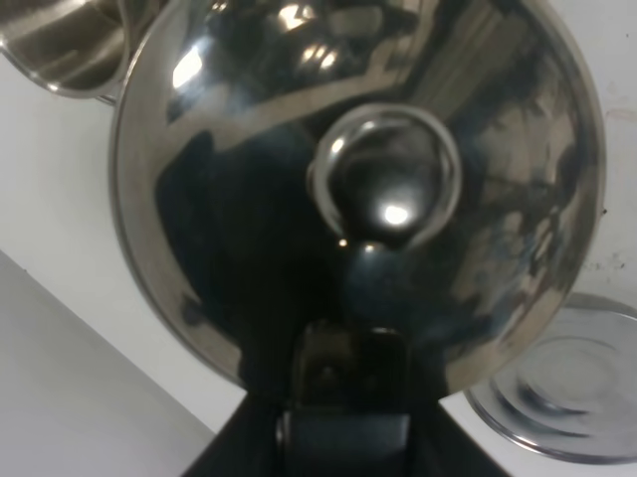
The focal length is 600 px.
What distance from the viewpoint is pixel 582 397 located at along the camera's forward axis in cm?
26.4

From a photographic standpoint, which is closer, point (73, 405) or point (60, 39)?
point (60, 39)

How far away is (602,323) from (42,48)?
0.226 metres

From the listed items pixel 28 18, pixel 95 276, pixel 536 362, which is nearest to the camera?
pixel 28 18

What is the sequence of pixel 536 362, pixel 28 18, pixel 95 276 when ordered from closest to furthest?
pixel 28 18 → pixel 536 362 → pixel 95 276

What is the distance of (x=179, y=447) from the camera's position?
40.8 centimetres

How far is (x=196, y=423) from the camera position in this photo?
39.7 cm

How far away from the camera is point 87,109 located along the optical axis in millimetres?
268

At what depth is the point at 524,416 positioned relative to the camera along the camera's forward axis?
0.914ft

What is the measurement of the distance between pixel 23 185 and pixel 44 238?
34 mm

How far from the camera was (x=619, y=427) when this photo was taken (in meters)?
0.265

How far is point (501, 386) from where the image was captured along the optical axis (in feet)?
0.903

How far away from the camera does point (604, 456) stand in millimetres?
272

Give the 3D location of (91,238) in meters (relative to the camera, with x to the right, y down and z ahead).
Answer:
(-0.119, 0.001, 0.319)

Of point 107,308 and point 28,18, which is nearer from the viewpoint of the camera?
point 28,18

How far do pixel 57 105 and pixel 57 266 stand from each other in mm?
109

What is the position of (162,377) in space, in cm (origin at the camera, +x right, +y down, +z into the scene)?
(-9.6, 8.7, 37.6)

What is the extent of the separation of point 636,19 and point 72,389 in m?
0.365

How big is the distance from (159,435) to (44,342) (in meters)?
0.096

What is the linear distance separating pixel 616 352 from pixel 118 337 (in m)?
0.269

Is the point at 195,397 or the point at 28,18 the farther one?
the point at 195,397

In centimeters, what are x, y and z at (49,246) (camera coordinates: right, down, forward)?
(-14.8, 0.6, 33.7)

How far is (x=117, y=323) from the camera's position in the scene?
358 millimetres
